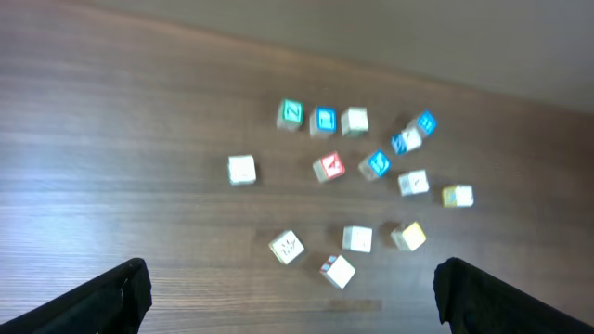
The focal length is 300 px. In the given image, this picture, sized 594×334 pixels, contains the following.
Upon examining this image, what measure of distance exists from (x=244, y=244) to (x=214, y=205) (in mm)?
64

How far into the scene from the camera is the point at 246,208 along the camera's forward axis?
40.4 centimetres

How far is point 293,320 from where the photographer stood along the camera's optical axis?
0.386m

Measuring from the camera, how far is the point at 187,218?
0.380 metres

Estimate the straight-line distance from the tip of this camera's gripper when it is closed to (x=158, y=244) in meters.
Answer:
0.323

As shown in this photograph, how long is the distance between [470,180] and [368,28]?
31.1 cm

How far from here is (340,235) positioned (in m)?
0.431

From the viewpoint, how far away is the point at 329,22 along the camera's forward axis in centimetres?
43.1

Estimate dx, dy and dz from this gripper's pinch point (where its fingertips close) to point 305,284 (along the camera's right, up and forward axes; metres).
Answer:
(0.010, -0.122, 0.306)

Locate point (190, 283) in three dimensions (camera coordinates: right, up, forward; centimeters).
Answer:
(-13.1, -14.0, 36.3)

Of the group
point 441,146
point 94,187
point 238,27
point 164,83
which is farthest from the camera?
point 441,146

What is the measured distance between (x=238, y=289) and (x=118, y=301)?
32.1 centimetres

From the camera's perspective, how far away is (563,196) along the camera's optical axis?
578mm

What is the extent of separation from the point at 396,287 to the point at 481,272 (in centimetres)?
39.7

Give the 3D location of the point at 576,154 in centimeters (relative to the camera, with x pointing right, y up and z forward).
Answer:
(57.6, 2.8, 61.7)

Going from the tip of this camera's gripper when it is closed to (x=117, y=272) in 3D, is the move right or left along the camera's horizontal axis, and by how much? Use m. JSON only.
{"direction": "left", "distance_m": 0.047}

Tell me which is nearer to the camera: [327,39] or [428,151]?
[327,39]

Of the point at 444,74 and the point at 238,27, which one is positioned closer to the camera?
the point at 238,27

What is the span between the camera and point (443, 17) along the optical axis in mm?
411

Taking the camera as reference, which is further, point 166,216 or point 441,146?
point 441,146

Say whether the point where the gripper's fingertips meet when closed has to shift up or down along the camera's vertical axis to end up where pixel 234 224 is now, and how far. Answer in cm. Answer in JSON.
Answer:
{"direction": "down", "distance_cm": 4.1}

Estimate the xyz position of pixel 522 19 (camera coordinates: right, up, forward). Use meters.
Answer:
(0.307, 0.203, 0.409)

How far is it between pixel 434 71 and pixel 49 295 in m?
0.637

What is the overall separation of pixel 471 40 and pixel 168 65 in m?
0.450

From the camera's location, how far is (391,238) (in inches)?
17.81

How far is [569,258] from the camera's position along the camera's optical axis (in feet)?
1.780

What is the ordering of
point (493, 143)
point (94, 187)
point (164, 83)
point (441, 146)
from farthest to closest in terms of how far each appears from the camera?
point (493, 143), point (441, 146), point (164, 83), point (94, 187)
